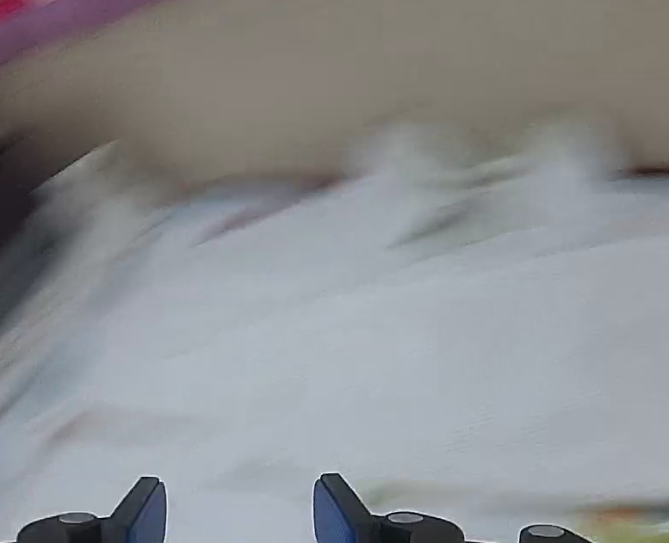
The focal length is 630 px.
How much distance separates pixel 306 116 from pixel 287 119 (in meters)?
0.022

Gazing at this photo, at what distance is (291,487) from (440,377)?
0.112 metres

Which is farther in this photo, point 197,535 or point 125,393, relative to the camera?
point 125,393

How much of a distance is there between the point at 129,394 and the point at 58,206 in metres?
0.271

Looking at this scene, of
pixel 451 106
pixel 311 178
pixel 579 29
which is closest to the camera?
pixel 579 29

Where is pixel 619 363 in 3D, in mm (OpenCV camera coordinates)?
(165, 48, 340)

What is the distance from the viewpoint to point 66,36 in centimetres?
60.0

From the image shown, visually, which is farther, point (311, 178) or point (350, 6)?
point (311, 178)

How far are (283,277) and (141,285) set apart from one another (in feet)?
0.525

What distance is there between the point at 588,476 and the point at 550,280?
0.149 meters

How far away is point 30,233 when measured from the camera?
23.57 inches

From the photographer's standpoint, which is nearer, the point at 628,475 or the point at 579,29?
the point at 628,475

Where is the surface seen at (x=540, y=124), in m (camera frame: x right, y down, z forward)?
(0.167, -0.120, 0.490)

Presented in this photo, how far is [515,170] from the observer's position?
49.5 centimetres

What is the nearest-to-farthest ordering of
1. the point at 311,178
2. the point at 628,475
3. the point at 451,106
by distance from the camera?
the point at 628,475 < the point at 451,106 < the point at 311,178

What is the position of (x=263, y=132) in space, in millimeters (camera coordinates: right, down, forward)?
(-66, -137, 615)

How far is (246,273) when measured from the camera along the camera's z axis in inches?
21.38

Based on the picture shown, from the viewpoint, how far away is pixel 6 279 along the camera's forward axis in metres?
0.575

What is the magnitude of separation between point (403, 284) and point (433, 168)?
0.131m

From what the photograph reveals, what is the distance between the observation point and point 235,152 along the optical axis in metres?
0.645

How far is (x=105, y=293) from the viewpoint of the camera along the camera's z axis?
0.609 meters

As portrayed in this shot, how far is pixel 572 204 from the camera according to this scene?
455 millimetres

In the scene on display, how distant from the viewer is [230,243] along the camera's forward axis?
59.1 centimetres
